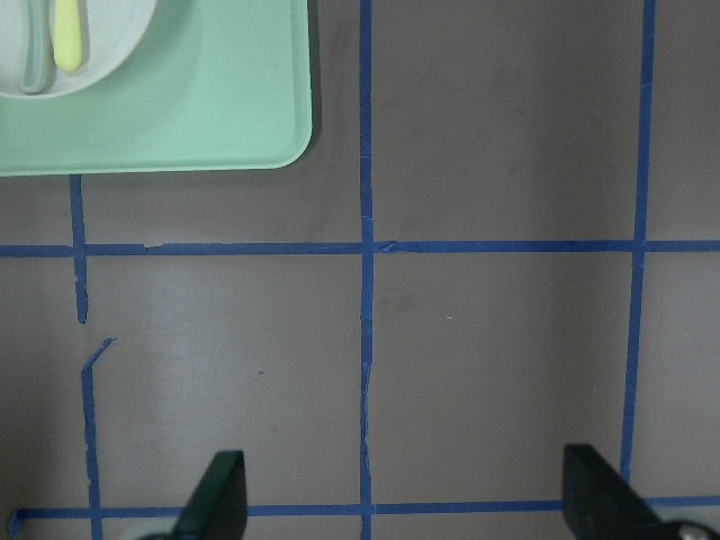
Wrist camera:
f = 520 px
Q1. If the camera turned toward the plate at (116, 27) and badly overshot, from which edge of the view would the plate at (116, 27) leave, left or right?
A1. right

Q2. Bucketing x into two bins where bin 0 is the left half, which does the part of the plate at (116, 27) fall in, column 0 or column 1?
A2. column 0

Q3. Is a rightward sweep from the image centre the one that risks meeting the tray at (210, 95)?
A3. no

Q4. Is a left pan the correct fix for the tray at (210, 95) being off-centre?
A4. yes

